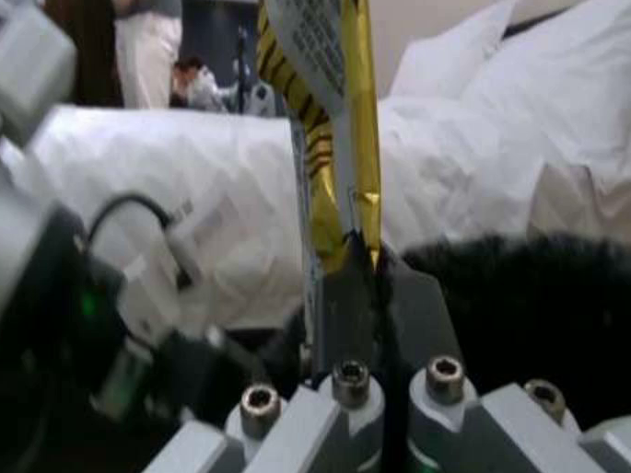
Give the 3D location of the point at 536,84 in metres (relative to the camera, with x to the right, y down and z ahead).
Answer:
(0.510, -0.263, 1.029)

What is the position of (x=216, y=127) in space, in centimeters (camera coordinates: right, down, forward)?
(-15.0, -12.3, 69.0)

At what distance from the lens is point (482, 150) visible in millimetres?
687

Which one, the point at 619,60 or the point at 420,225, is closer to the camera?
the point at 420,225

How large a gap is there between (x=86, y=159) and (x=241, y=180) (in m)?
0.21

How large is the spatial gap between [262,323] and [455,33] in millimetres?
1337

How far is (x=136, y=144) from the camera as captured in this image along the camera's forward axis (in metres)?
0.63

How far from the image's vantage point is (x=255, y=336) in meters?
0.68

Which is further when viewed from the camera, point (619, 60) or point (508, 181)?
point (619, 60)

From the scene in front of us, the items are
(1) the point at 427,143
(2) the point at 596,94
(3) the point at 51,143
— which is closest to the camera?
(3) the point at 51,143

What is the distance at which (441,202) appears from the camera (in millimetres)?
700

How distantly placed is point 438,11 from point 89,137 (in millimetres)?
1900

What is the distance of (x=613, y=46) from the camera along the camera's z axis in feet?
3.02

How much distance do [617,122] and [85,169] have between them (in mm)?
937

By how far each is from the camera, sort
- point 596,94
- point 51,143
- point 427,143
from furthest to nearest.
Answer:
1. point 596,94
2. point 427,143
3. point 51,143

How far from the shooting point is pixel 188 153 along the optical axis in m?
0.65

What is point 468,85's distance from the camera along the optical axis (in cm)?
140.0

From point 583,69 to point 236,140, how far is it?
75.1 cm

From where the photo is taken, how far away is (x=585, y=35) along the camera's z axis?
97.5cm

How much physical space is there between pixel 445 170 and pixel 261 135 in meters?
0.29

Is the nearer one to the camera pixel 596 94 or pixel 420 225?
pixel 420 225

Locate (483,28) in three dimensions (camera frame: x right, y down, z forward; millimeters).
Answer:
(579, -538, 1551)

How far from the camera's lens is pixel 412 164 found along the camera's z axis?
2.373 feet
